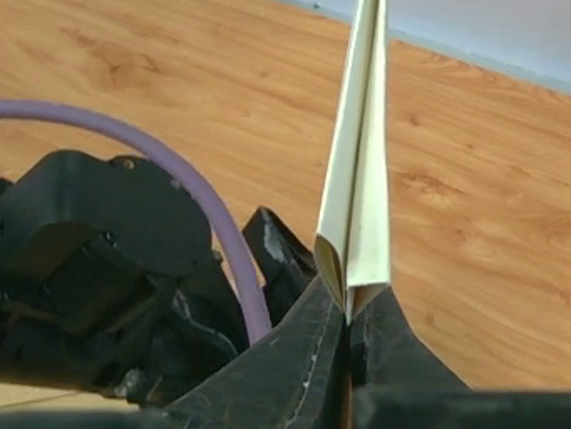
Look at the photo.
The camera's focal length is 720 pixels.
Estimate depth: the surface at (9, 69). Measure in inches.
28.3 in.
What's the depth of the surface at (432, 305) in this frame? Measure in inches.
20.1 in.
What's the camera depth reading for the surface at (300, 79)? Measure in inches.
26.3 in.
Say whether the surface at (69, 59) is located less than 60 in from the camera that shot this.
Yes.
Depth-wise, which is further back, the surface at (89, 46) or the surface at (81, 319)?
The surface at (89, 46).
What distance separates the surface at (473, 273) from the camera? Measure in inches.
20.6 in.
Length of the straight line joining the surface at (89, 46) and the surface at (432, 305)? Measure in inches.
17.0 in.
